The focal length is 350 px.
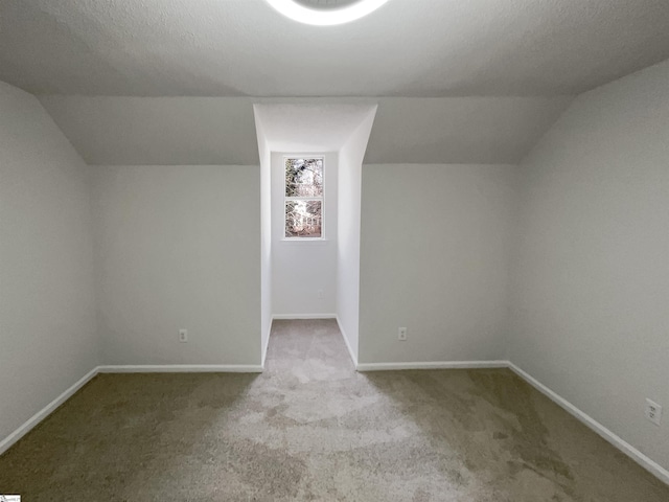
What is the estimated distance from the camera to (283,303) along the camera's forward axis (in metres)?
4.81

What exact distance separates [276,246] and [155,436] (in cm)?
282

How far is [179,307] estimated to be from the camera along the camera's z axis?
10.2 ft

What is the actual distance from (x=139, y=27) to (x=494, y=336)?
11.2 ft

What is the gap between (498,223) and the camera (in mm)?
3180

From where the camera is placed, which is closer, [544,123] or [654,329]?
[654,329]

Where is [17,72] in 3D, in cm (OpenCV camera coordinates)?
(-181, -101, 200)

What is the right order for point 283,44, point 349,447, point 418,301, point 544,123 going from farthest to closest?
point 418,301 → point 544,123 → point 349,447 → point 283,44

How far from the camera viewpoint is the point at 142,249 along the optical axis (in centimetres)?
304

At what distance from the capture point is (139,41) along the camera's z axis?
1.67m

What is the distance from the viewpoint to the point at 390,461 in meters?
2.00

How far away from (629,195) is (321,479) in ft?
7.96

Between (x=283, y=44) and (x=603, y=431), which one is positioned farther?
(x=603, y=431)

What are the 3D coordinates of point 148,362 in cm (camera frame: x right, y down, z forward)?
(-166, 99, 313)

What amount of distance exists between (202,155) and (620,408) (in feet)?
11.3

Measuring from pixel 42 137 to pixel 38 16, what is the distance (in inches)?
49.7

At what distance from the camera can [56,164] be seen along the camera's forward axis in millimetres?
2566

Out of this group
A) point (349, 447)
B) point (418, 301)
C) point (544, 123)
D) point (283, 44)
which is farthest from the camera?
point (418, 301)

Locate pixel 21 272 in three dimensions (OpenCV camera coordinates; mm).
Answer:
(-1984, 136, 2225)

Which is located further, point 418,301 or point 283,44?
point 418,301

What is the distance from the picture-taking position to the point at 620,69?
78.9 inches

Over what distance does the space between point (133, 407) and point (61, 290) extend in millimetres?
1017

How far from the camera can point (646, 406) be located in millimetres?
2018
